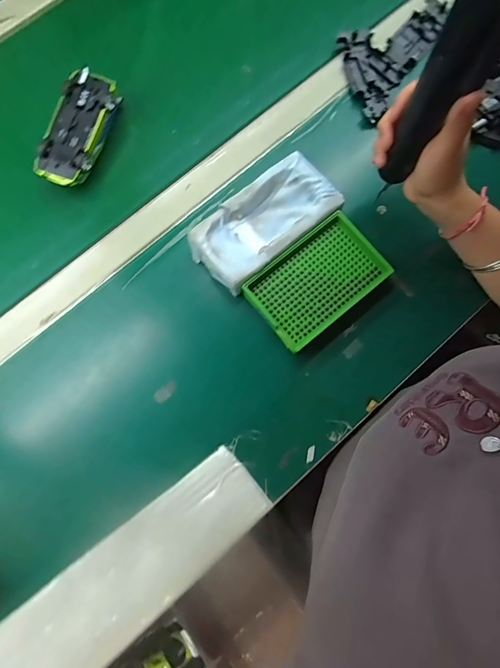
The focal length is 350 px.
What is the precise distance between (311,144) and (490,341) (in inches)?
17.62

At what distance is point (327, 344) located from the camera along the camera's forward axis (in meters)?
0.39

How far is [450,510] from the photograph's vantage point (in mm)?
215

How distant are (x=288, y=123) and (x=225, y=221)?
0.526ft

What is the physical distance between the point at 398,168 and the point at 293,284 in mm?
153

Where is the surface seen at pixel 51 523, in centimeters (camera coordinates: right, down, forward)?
(-29.5, 28.1, 52.6)

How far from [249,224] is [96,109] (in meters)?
0.22

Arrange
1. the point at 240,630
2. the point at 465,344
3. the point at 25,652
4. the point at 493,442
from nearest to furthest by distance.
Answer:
the point at 493,442 < the point at 25,652 < the point at 240,630 < the point at 465,344

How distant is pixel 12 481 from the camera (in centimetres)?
51.5

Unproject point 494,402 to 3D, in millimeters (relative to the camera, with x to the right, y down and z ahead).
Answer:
(170, 47, 247)

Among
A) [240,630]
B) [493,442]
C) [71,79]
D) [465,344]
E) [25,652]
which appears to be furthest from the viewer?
[465,344]

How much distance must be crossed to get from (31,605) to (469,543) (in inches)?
15.51

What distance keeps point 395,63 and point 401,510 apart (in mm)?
497

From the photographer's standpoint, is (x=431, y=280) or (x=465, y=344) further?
(x=465, y=344)

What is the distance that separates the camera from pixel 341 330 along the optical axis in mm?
394

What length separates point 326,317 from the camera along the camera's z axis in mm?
379

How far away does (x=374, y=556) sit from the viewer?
21.5cm

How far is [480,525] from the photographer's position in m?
0.20

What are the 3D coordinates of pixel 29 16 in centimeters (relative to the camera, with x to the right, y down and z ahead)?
(-28.0, -40.3, 45.0)

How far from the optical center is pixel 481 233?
345 millimetres

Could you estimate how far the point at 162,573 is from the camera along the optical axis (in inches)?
13.96

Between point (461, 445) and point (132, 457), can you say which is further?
point (132, 457)

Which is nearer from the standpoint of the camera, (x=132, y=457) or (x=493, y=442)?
(x=493, y=442)
